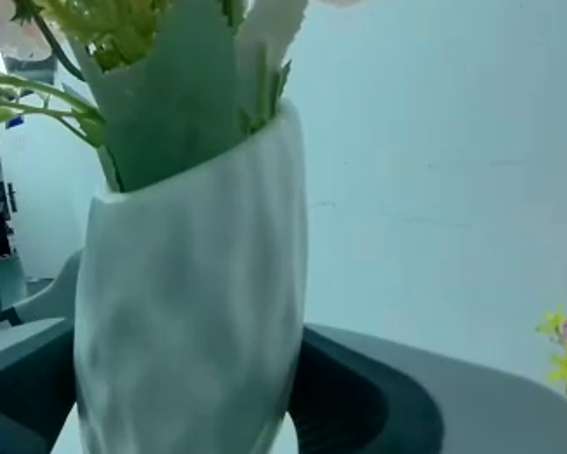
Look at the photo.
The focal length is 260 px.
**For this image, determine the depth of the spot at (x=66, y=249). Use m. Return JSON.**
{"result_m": 2.03}

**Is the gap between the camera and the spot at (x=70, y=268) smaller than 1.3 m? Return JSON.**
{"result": true}

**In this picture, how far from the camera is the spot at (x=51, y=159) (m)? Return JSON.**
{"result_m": 1.80}

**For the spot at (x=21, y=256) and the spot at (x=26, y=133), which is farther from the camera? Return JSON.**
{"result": "spot at (x=21, y=256)"}

